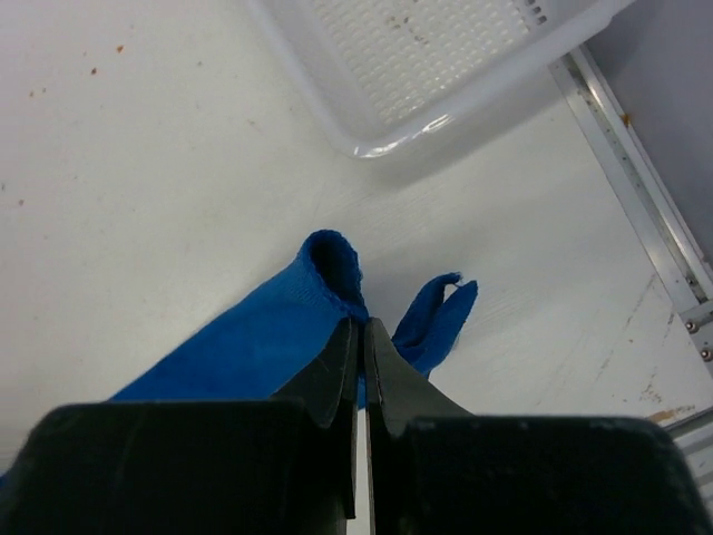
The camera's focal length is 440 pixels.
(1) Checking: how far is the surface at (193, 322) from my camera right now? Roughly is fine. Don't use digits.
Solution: four hundred forty-seven millimetres
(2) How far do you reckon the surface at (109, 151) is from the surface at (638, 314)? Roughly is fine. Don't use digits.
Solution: five hundred forty millimetres
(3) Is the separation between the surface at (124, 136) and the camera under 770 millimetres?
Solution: yes
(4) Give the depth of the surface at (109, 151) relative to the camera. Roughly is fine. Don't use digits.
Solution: four hundred forty-nine millimetres
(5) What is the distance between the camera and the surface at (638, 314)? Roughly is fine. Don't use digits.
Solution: three hundred ninety-one millimetres
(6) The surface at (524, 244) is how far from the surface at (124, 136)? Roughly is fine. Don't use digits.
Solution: four hundred twelve millimetres
